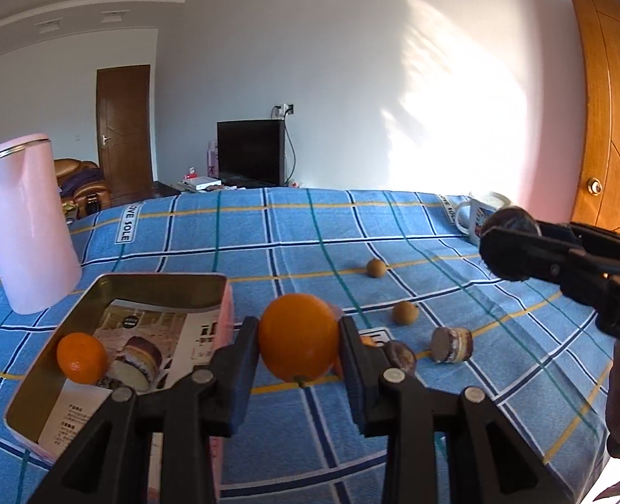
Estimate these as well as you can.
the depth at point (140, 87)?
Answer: 3.00 m.
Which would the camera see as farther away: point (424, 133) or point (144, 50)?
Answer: Point (144, 50).
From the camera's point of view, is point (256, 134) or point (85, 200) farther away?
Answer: Point (85, 200).
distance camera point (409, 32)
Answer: 0.94 m.
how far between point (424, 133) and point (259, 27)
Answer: 1.52 m.
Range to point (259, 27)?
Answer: 1.54 m.
